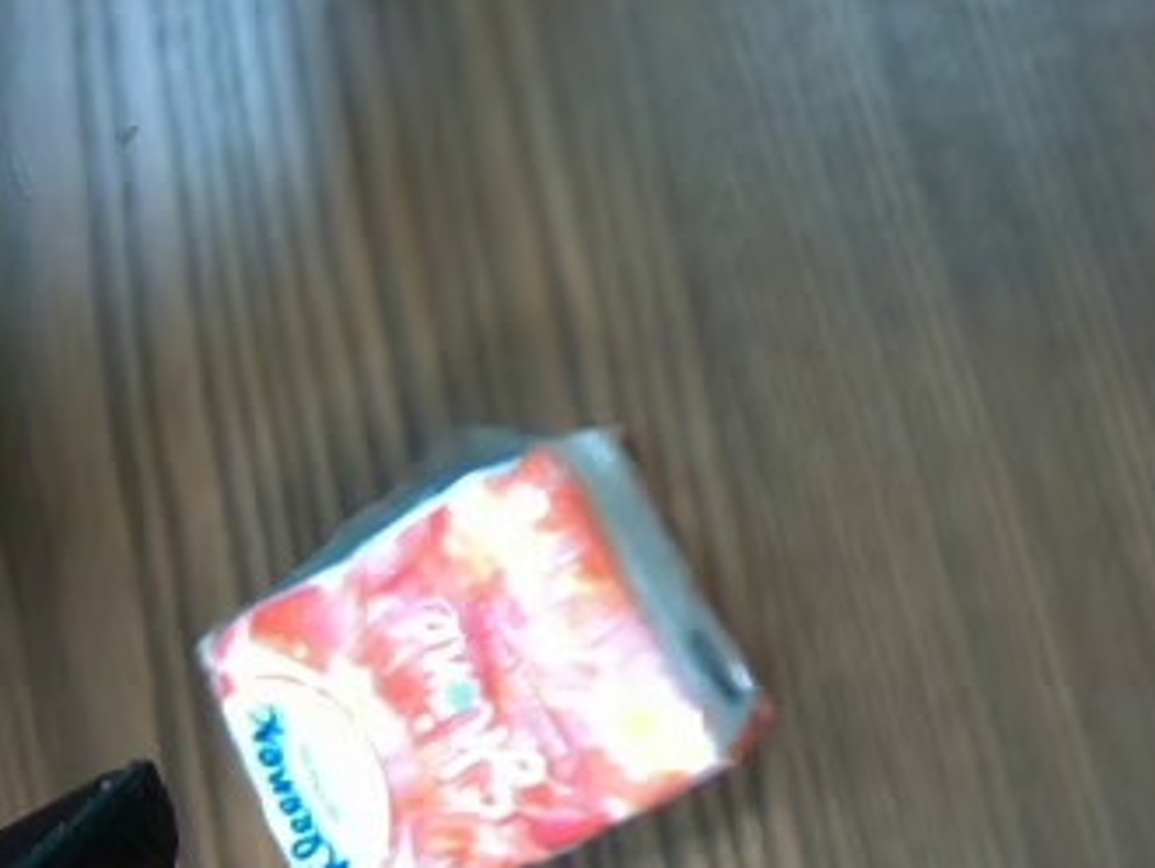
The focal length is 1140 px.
Input: Width of the packet please. Measure in millimetres. Leave out the unit.
Output: 72
